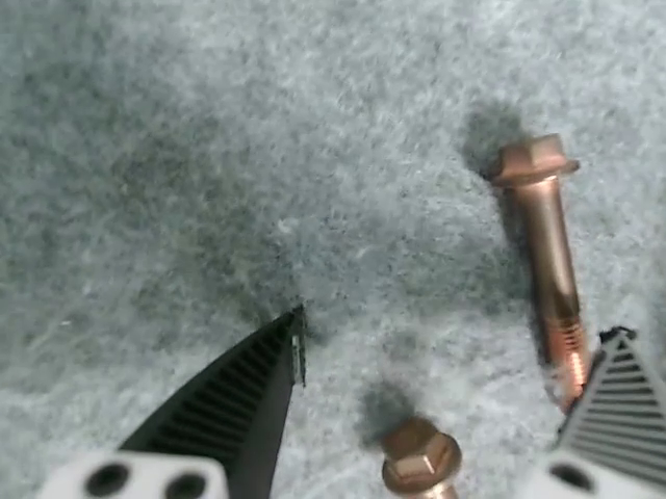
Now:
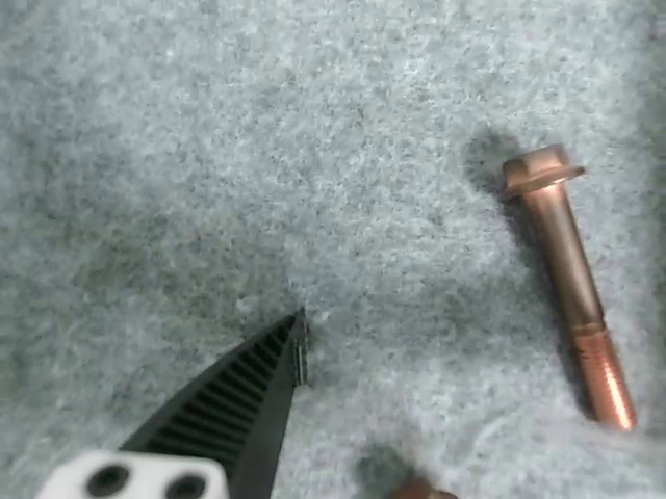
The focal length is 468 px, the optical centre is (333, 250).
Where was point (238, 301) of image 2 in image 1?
[277, 226]
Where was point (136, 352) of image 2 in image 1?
[170, 258]
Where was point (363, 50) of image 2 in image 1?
out of view
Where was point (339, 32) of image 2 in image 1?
out of view
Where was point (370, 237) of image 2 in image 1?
[415, 185]
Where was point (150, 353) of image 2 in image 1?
[183, 261]
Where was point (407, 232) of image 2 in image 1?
[451, 186]
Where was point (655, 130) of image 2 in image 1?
out of view
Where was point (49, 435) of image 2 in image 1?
[72, 324]
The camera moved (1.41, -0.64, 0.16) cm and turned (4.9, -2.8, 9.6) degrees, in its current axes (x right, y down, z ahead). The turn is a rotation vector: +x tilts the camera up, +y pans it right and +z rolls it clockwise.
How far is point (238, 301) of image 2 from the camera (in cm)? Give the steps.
Match in image 1: (277, 226)
Lens distortion: small
Without the rotation = (277, 226) rotated by (-4.9, 2.8, -9.6) degrees = (300, 274)
Shift in x = 300 - 238 = 62 px
Pixels from centre = 300 - 333 = -33 px
Depth = (focal length * move right - pixels from centre * move ahead) / shift = (468 * 1.41 - (-33) * 0.16) / 62 = (659.88 - (-5.28)) / 62 = 665.16 / 62 = 10.7 cm
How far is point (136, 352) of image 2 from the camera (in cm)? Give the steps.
Match in image 1: (170, 258)
Lens distortion: small
Without the rotation = (170, 258) rotated by (-4.9, 2.8, -9.6) degrees = (201, 323)
Shift in x = 201 - 136 = 65 px
Pixels from centre = 201 - 333 = -132 px
Depth = (focal length * move right - pixels from centre * move ahead) / shift = (468 * 1.41 - (-132) * 0.16) / 65 = (659.88 - (-21.12)) / 65 = 681 / 65 = 10.5 cm
